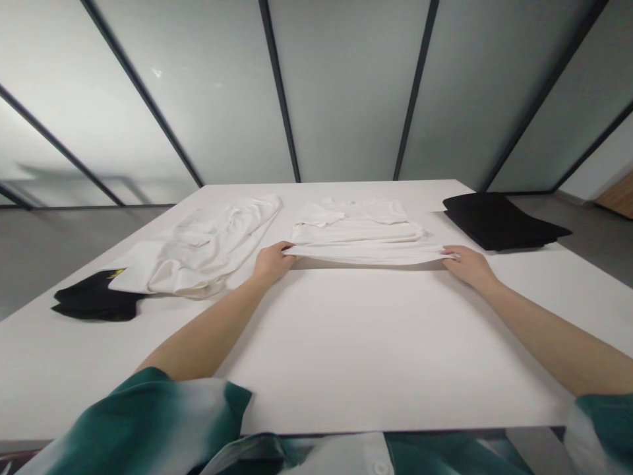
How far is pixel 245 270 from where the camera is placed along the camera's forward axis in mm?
503

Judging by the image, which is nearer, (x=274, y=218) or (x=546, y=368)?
(x=546, y=368)

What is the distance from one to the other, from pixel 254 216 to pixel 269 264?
34.1 centimetres

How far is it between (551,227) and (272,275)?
2.318 ft

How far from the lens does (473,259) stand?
0.38 metres

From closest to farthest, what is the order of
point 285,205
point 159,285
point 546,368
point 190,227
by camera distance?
1. point 546,368
2. point 159,285
3. point 190,227
4. point 285,205

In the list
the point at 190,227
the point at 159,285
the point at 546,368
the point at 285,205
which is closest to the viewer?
the point at 546,368

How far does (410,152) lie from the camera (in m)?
1.88

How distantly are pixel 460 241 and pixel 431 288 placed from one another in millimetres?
256

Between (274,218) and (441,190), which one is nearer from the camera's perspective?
(274,218)

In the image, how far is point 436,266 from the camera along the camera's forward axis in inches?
16.08

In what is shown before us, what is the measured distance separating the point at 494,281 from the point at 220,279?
0.55 meters

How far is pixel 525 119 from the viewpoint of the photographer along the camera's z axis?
5.223 ft

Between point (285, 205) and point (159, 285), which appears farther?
point (285, 205)

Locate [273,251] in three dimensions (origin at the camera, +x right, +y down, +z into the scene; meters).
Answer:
(-0.088, 0.039, 0.441)

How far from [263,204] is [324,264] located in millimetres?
451

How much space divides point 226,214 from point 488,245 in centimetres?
79.1

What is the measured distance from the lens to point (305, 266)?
45.0cm

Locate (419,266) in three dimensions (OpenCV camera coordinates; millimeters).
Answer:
(219, 83, 412)

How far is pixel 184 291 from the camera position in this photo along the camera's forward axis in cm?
38.5

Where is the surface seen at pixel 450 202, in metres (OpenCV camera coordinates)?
(0.444, -0.153, 0.637)

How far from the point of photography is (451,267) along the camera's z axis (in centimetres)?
39.8

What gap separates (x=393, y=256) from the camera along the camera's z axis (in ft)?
1.49
